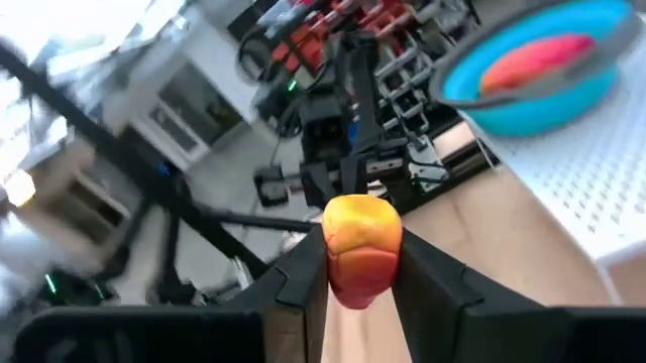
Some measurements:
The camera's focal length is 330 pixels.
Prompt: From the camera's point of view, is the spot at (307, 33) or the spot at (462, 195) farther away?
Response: The spot at (307, 33)

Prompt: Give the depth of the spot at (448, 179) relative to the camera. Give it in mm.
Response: 578 mm

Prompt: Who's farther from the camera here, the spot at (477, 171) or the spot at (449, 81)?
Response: The spot at (477, 171)

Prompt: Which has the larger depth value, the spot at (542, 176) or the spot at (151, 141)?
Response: The spot at (151, 141)

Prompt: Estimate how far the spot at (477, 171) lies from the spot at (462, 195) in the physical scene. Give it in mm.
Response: 50 mm

